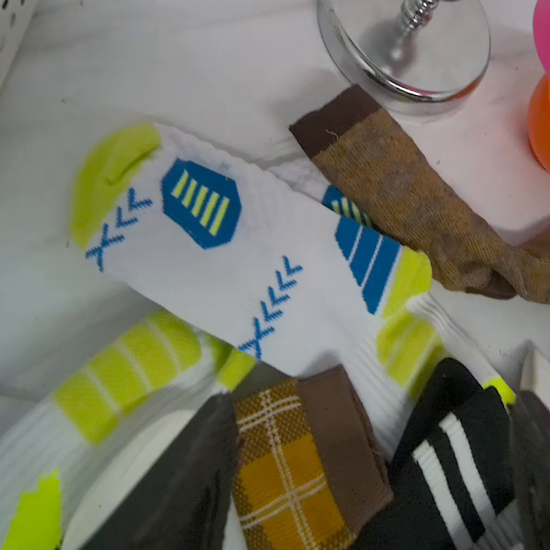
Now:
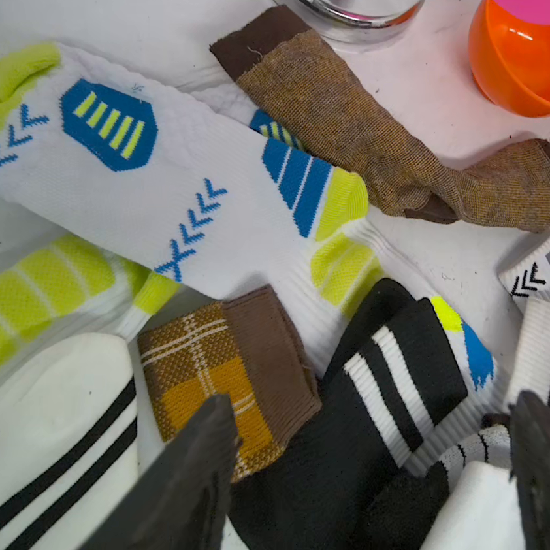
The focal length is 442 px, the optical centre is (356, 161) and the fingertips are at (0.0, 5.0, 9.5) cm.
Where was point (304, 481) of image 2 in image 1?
out of view
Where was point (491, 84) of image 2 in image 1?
out of view
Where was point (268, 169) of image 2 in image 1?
[340, 247]
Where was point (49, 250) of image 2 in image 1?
[147, 326]
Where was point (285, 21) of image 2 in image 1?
[359, 103]
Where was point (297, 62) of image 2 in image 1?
[370, 143]
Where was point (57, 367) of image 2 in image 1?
[153, 444]
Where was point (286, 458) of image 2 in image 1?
[358, 547]
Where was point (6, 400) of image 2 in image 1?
[110, 477]
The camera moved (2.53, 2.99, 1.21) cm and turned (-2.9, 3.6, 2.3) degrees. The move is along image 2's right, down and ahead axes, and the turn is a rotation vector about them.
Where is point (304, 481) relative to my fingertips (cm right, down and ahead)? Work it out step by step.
Match in image 1: out of view, so can't triangulate
Depth ~ 20.3 cm
Right of the camera ~ -2.5 cm
Down from the camera ~ 13.8 cm
From the fingertips = (right, down, depth) - fingertips = (-2.5, 13.8, 20.3) - (0.0, 5.0, 9.5) = (-2.5, 8.8, 10.8) cm
Between the fingers? no
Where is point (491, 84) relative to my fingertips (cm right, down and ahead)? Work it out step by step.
Match in image 1: out of view, so can't triangulate
Depth ~ 32.4 cm
Right of the camera ~ 9.9 cm
Down from the camera ~ -5.3 cm
From the fingertips = (right, down, depth) - fingertips = (9.9, -5.3, 32.4) - (0.0, 5.0, 9.5) = (9.9, -10.3, 22.9) cm
Between the fingers? no
